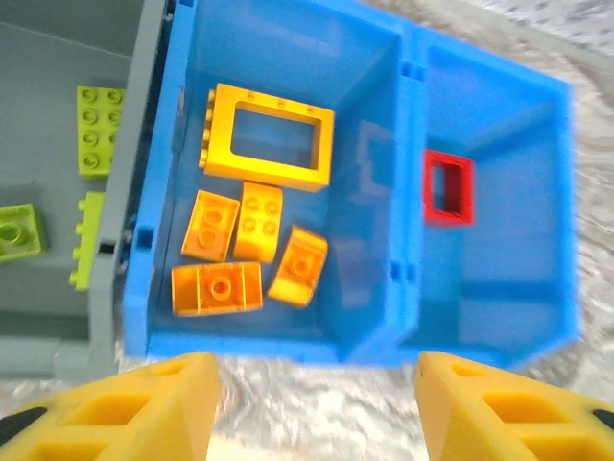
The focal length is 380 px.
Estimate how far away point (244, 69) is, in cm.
29.9
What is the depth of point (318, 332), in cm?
30.4
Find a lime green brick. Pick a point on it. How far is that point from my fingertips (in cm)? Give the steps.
Where the fingertips would meet: pixel (316, 372), depth: about 9.3 cm
Lime green brick: pixel (99, 105), depth: about 26.4 cm
Forward = object depth - fingertip depth = 26.4 - 9.3 = 17.1 cm
Right of the fingertips: about -15.2 cm
Down from the fingertips: about -12.4 cm
Total distance = sqrt(forward^2 + right^2 + down^2) = sqrt(17.1^2 + (-15.2)^2 + (-12.4)^2) = 26.0 cm
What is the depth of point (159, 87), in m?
0.20
